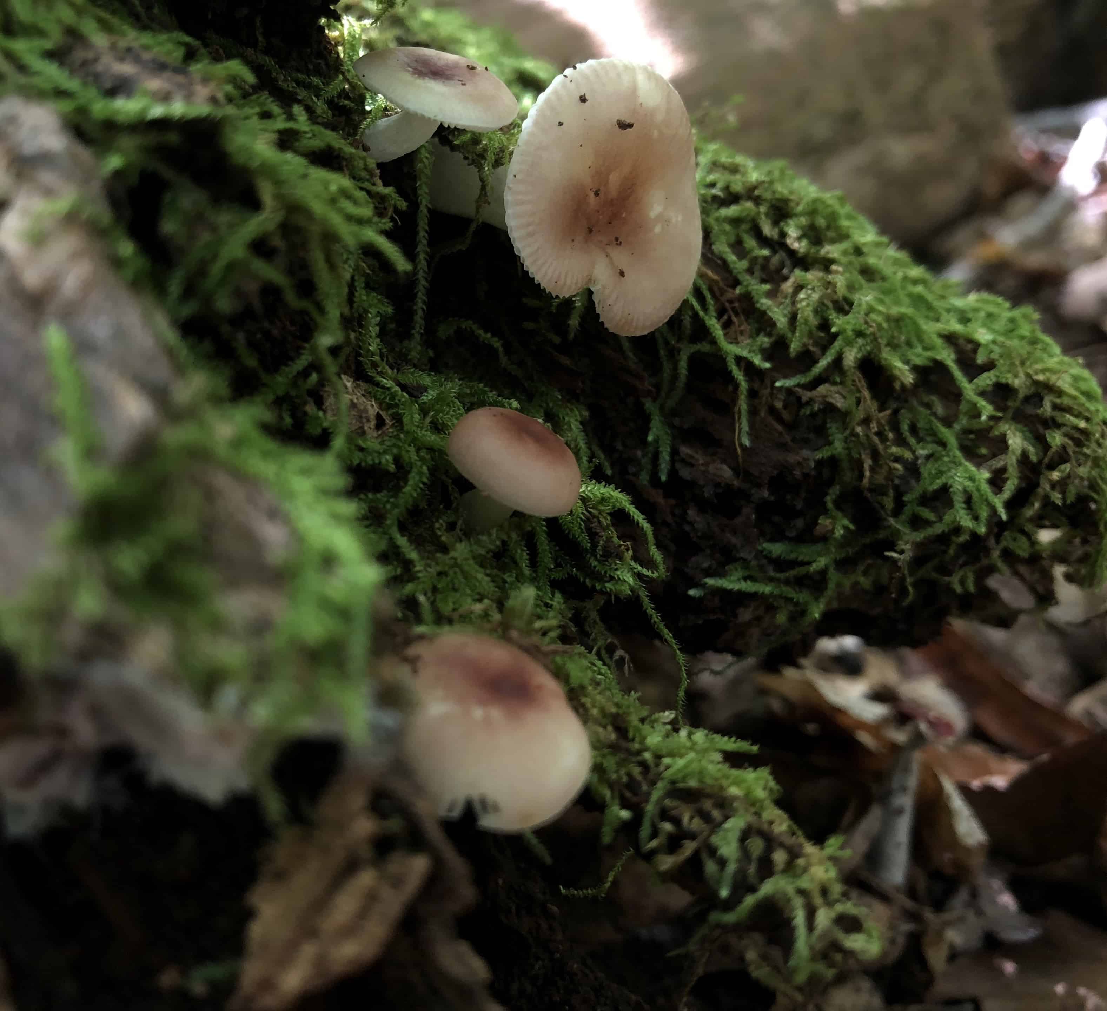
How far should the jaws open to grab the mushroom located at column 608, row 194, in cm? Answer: 3.1 cm.
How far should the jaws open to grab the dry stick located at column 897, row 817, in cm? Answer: 0.7 cm.
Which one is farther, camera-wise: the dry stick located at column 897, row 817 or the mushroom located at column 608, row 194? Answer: The dry stick.
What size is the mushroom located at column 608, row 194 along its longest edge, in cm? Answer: 4.6 cm.
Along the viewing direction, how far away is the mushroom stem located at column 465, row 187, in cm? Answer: 21.3 cm.
